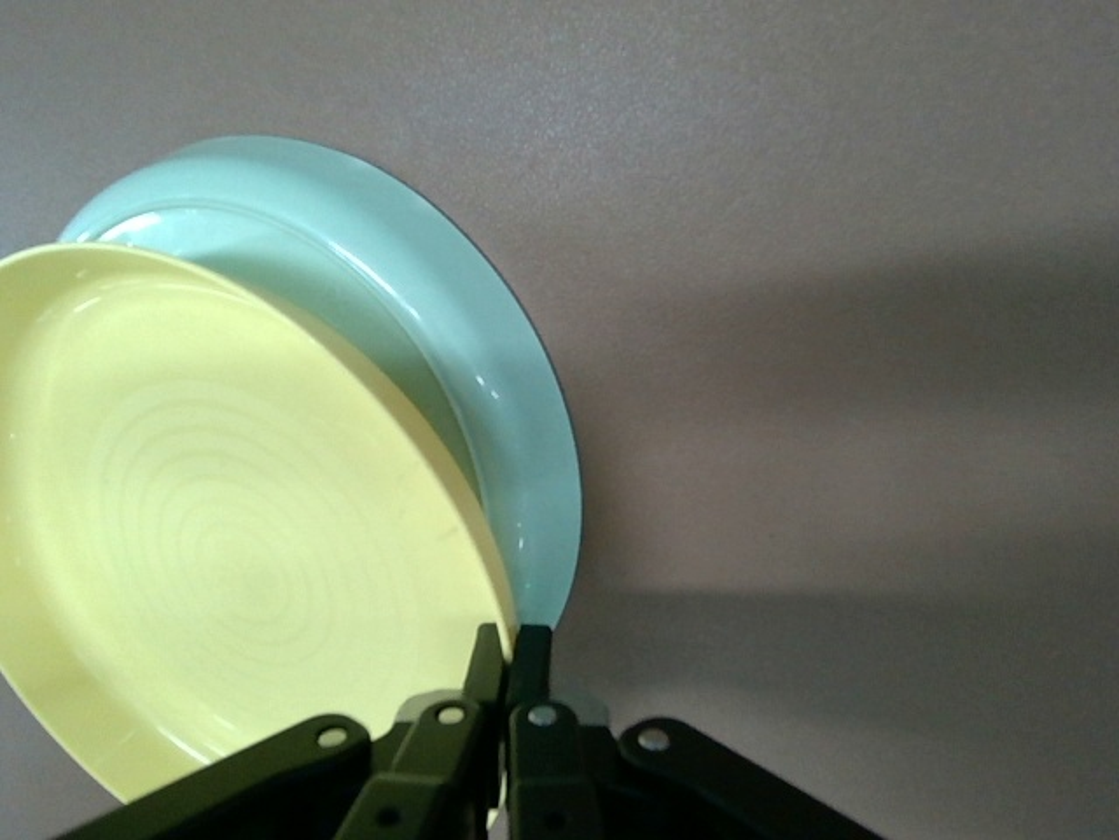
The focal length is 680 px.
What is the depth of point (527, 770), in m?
0.100
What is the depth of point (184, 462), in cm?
17.6
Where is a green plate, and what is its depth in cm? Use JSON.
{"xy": [453, 331], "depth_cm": 15.6}
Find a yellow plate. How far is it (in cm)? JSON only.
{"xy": [212, 525], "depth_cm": 18.2}
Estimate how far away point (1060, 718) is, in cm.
14.8
